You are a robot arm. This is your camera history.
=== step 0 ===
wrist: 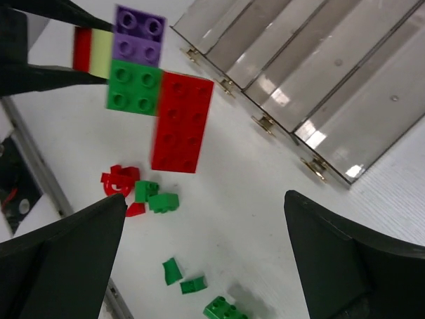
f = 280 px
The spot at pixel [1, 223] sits 58.3 centimeters from the camera.
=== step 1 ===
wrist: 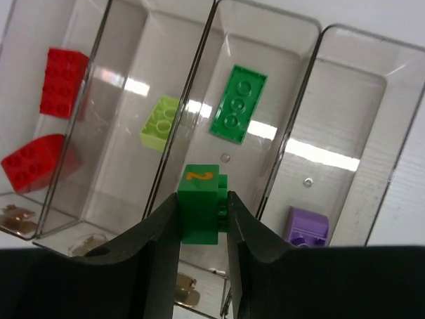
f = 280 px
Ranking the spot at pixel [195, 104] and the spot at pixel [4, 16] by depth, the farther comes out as the spot at pixel [4, 16].
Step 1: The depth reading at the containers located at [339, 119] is 24.9 centimeters.
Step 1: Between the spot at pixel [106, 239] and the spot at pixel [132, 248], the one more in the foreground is the spot at pixel [132, 248].
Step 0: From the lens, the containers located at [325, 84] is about 34.9 centimeters away.
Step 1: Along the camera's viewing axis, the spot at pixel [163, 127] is 24.0 centimeters out.
